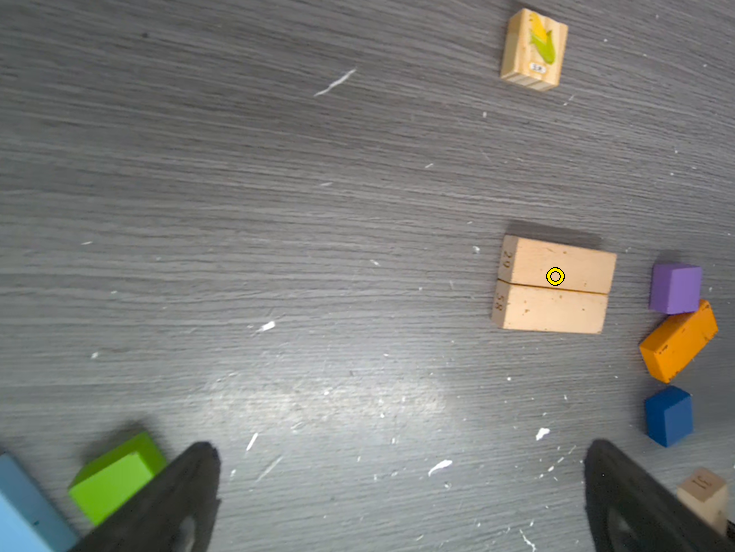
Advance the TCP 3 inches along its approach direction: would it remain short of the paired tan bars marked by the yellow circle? Yes.
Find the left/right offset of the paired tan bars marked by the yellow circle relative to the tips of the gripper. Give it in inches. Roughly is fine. Right 4 inches.
